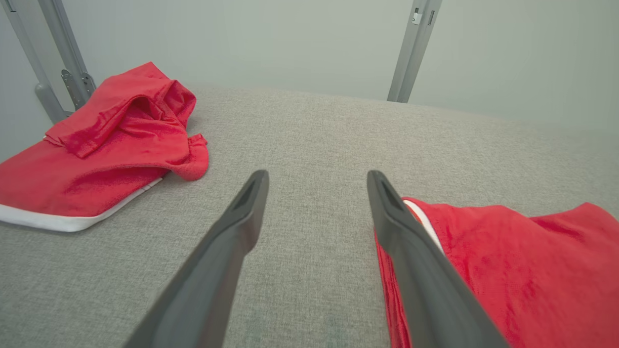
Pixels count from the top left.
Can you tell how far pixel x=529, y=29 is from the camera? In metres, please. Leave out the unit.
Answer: 0.608
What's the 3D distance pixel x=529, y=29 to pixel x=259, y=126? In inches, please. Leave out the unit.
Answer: 30.5
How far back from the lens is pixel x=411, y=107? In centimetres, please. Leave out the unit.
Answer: 42.6
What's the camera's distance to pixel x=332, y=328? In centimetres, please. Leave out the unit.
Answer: 15.7
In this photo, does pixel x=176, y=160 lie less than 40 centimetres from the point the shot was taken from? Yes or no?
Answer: Yes
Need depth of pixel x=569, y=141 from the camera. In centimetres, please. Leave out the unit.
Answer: 37.9
